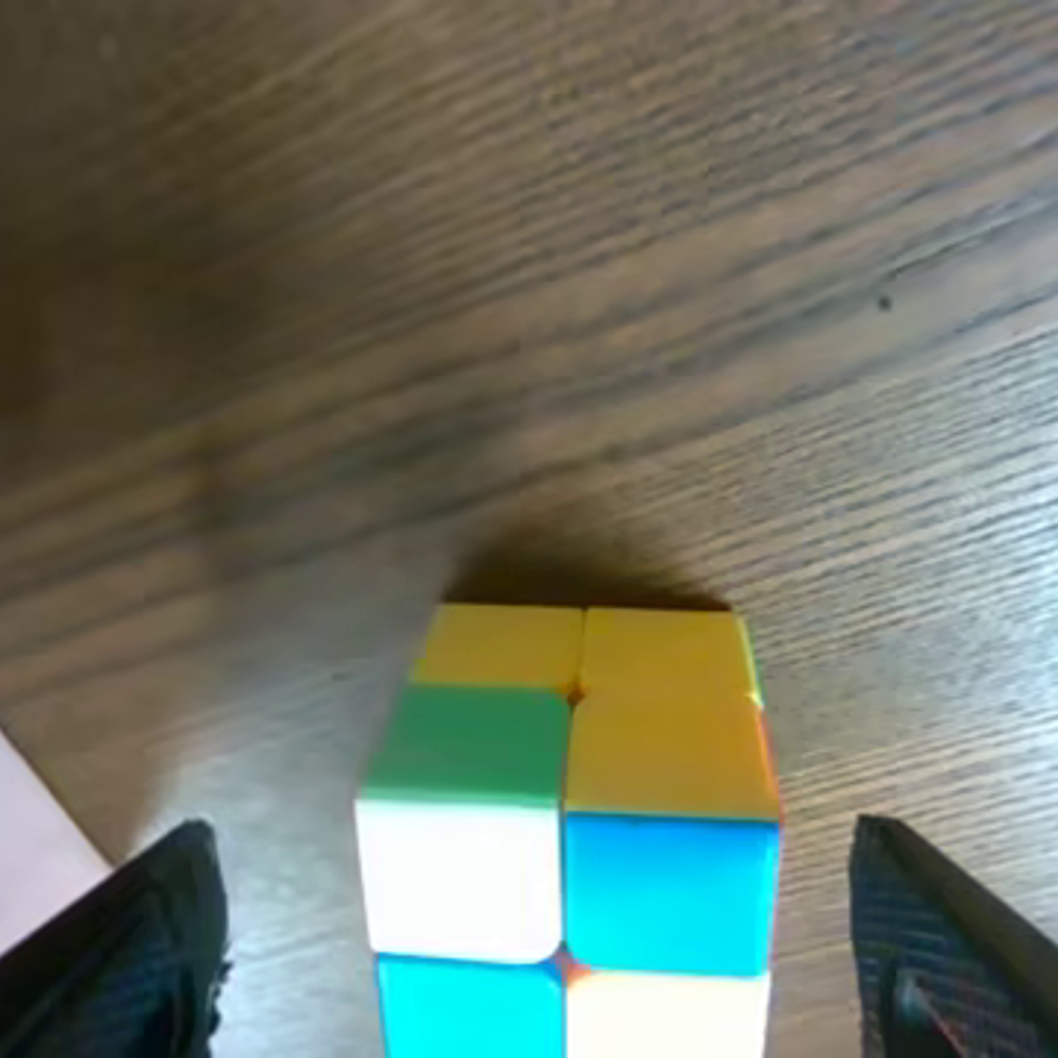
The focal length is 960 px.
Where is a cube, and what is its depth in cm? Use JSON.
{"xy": [456, 803], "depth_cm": 10.6}
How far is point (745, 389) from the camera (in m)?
0.14
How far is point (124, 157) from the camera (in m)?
0.14
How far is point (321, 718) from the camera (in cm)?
17.0
